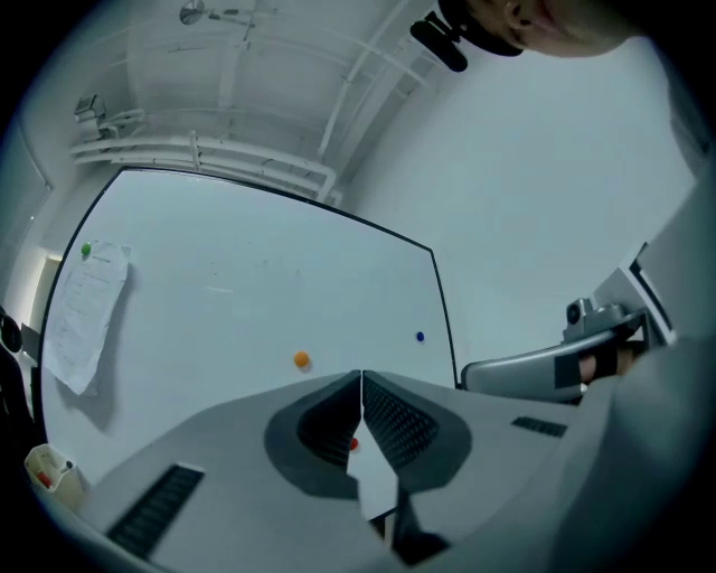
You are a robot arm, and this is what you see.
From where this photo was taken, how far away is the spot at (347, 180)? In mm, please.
1988 millimetres
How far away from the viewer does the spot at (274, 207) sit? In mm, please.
388 millimetres
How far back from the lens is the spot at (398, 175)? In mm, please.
1118 millimetres
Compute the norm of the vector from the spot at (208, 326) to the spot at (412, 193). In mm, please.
1162 millimetres
